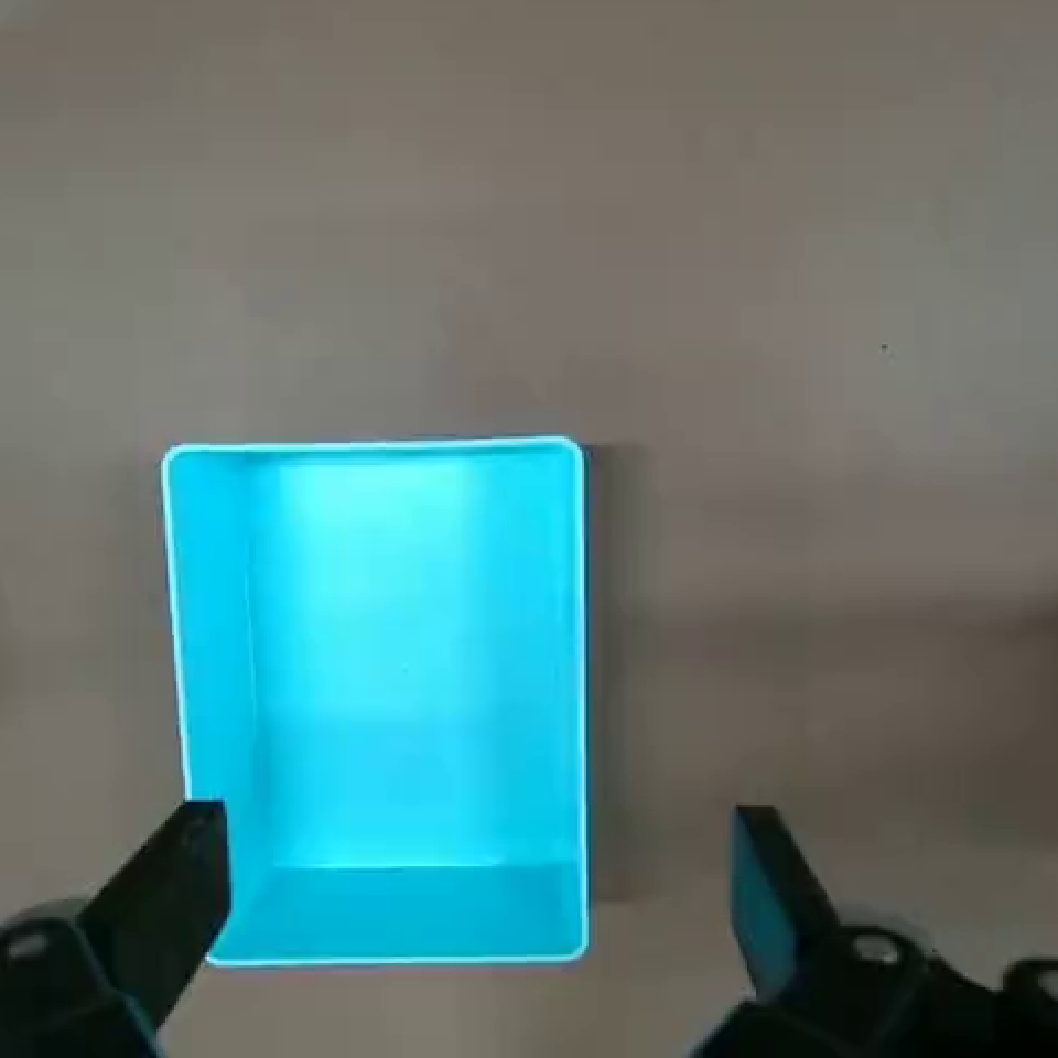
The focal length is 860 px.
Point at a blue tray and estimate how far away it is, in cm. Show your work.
Position in the image: (378, 600)
Endpoints: (373, 444), (381, 961)
Span in the image = sqrt((381 - 373)**2 + (961 - 444)**2) = 517 px
True span ~ 33.8 cm
Depth = focal length * true span / span in the image = 860 * 33.8 / 517 = 56.2 cm
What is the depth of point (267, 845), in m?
0.617
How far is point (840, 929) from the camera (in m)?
0.101
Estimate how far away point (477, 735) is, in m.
0.612
